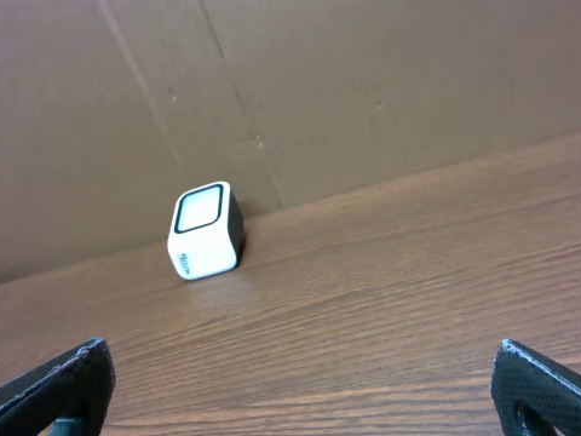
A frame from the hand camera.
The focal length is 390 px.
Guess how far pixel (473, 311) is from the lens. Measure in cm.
About 32.4 cm
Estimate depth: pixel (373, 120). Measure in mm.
About 574 mm
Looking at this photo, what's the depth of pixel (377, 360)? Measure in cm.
About 31.8 cm
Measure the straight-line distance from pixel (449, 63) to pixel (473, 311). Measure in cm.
About 35.4 cm
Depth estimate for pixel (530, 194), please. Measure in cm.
About 44.1 cm
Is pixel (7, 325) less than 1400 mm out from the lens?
Yes
